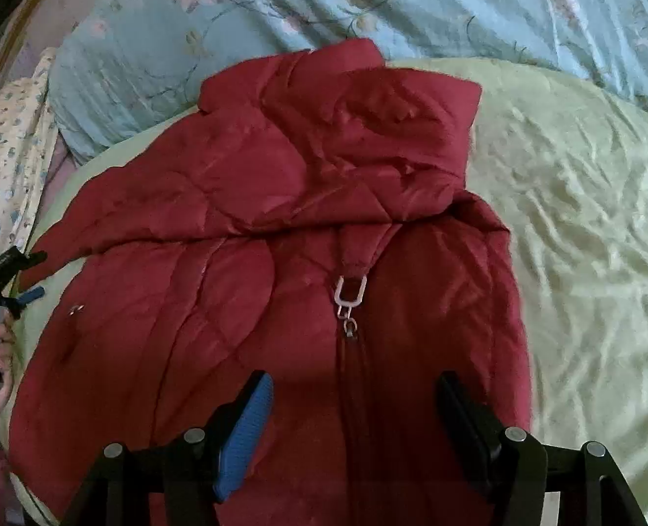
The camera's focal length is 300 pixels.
The spot at [433, 60] appears at a camera distance of 0.323 m.
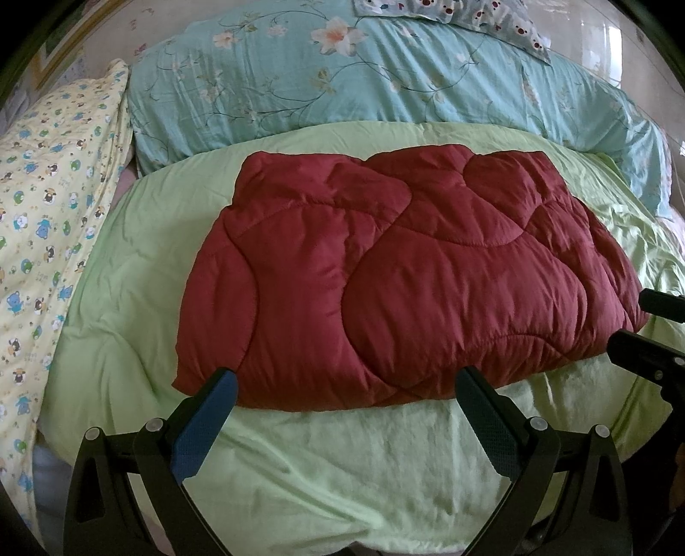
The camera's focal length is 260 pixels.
The spot at [199, 81] appears at a camera distance of 0.440 m.
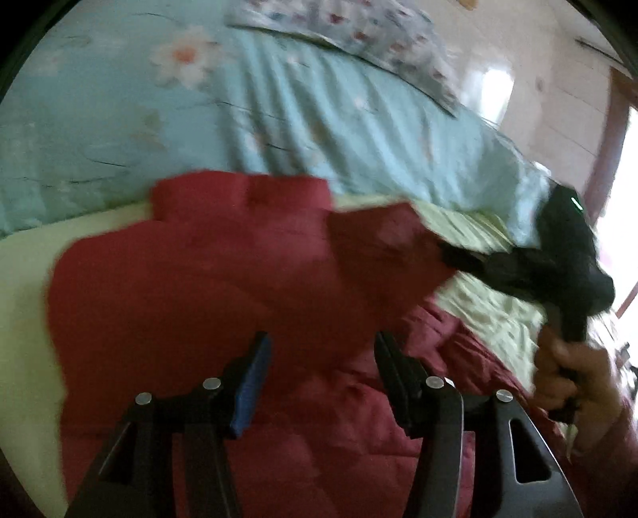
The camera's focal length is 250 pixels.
The spot at [338, 106] appears at a camera distance of 0.376 m.
